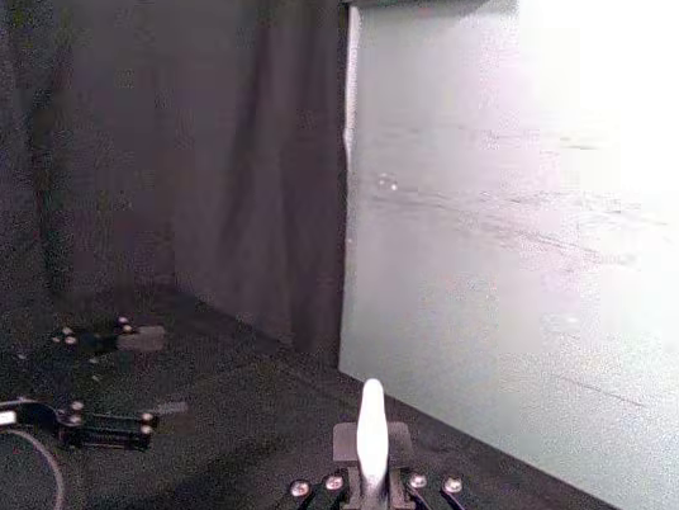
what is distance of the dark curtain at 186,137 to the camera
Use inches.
Roughly 31.9in.
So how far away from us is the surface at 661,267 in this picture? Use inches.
Roughly 24.8in.
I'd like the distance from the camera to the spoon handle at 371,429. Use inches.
Roughly 5.8in.
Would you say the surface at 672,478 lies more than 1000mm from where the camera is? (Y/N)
N.
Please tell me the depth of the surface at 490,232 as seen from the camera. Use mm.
Roughly 769mm.
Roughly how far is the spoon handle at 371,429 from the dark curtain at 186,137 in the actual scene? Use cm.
Roughly 75.4cm.
